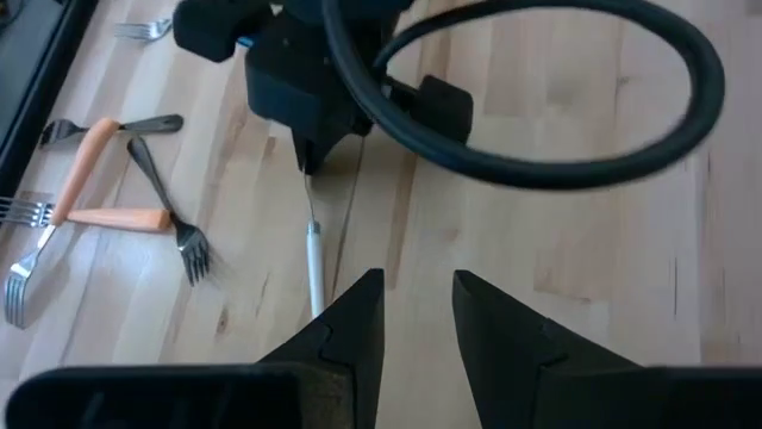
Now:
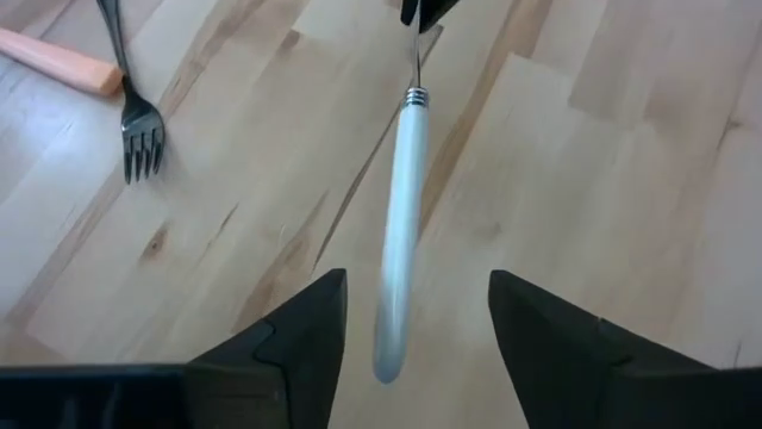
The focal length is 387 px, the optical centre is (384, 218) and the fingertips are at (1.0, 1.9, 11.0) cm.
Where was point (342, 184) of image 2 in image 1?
[334, 238]
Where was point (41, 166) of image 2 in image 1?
[139, 287]
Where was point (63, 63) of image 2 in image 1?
[131, 218]
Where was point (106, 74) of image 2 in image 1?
[159, 216]
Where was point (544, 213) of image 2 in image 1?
[489, 207]
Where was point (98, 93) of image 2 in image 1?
[157, 231]
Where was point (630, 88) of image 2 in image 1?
[530, 84]
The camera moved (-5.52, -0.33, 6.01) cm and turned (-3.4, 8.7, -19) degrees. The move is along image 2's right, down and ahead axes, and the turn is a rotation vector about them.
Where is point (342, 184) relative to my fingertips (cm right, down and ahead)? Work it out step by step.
In image 1: (334, 238)
Lens distortion: small
With the camera's turn undone = (334, 238) rotated by (3.4, -8.7, 19) degrees = (274, 188)
Shift in x = 274 - 342 = -68 px
Pixels from centre = 274 - 384 = -110 px
Depth = (focal length · move right - pixels from centre · move ahead) / shift = (387 · (-5.52) - (-110) · 6.01) / (-68) = (-2136.24 - (-661.1)) / (-68) = -1475.14 / (-68) = 21.7 cm
Right of the camera = (x - centre x) · depth / focal length = (342 - 384) · 21.7 / 387 = -2.4 cm
Down from the camera = (y - centre y) · depth / focal length = (184 - 218) · 21.7 / 387 = -1.9 cm
From the fingertips = (right, down, depth) - fingertips = (-2.4, -1.9, 21.7) - (1.0, 1.9, 11.0) = (-3.4, -3.8, 10.7) cm
Is that point where the fingertips would close? no
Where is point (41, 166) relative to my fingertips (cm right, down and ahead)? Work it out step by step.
In image 1: (139, 287)
Lens distortion: small
With the camera's turn undone = (139, 287) rotated by (3.4, -8.7, 19) degrees = (42, 167)
Shift in x = 42 - 41 = 1 px, too small to triangulate
Estimated depth ≈ 22.1 cm
Right of the camera ≈ -19.9 cm
Down from the camera ≈ -3.0 cm
From the fingertips = (right, down, depth) - fingertips = (-19.9, -3.0, 22.1) - (1.0, 1.9, 11.0) = (-20.9, -4.9, 11.1) cm
Is that point where the fingertips would close? no
